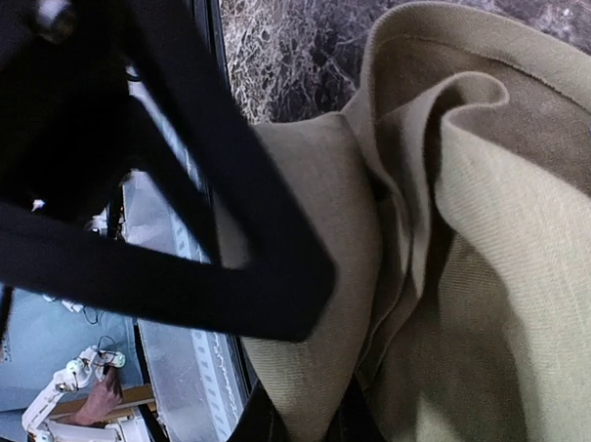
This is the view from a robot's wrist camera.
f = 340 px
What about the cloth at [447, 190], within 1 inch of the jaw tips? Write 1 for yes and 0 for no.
0
